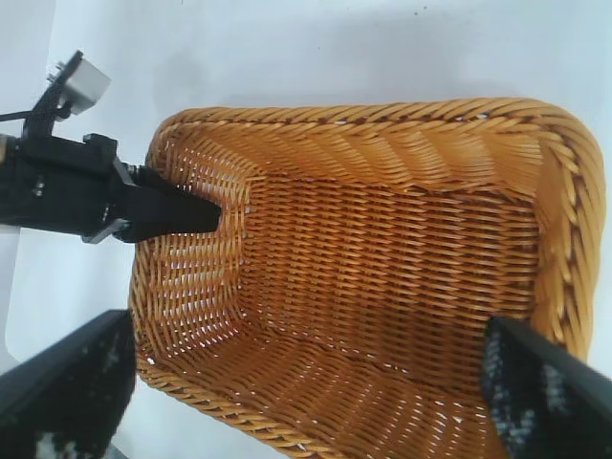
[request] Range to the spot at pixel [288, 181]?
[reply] About 37.8 centimetres.
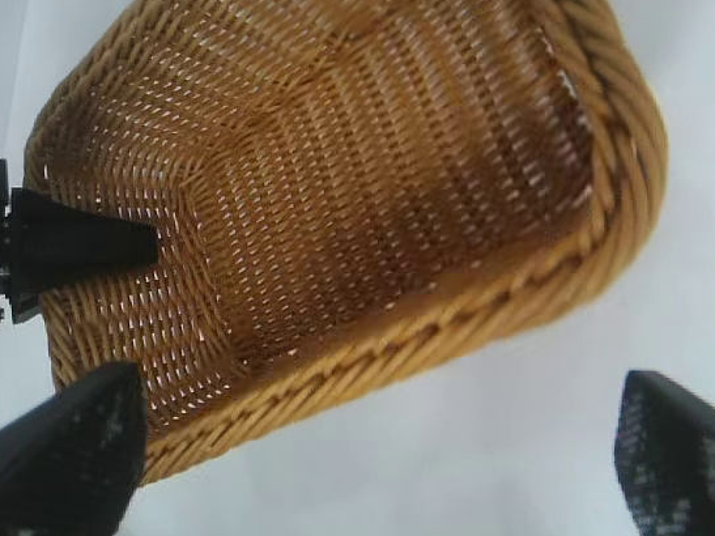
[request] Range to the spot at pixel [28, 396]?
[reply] About 58.5 centimetres.
